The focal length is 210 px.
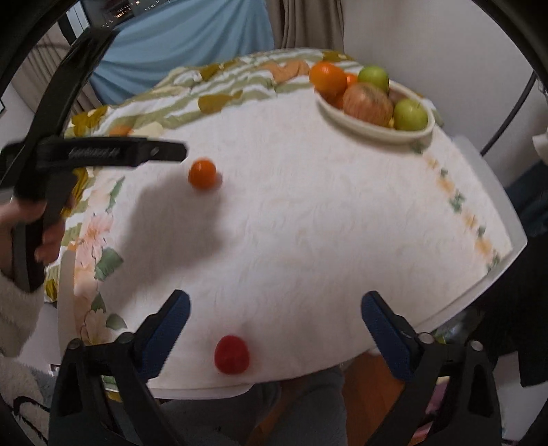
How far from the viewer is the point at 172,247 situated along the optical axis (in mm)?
220

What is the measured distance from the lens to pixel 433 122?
21.5cm

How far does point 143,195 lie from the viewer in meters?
0.263

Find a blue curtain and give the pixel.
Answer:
(178,38)

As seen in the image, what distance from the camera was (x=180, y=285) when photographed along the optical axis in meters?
0.200

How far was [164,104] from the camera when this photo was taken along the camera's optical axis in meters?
0.689

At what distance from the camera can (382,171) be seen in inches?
9.00

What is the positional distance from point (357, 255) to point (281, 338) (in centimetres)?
10.4

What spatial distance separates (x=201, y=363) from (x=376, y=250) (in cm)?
20.0

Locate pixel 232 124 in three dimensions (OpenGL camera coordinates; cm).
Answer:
(-6.8, 17.7, -30.2)

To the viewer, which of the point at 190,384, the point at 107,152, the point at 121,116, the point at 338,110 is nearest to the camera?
the point at 107,152

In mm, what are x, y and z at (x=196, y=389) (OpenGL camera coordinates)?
(-74, -147, -149)

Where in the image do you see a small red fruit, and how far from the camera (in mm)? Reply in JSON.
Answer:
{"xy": [231, 354], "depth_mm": 145}

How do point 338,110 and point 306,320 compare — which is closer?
point 306,320

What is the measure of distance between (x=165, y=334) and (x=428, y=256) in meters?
0.234

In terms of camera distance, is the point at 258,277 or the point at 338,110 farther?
the point at 338,110

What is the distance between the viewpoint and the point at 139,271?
21.2cm

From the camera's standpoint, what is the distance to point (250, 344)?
16.8 centimetres

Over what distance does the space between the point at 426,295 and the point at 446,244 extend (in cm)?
6.8
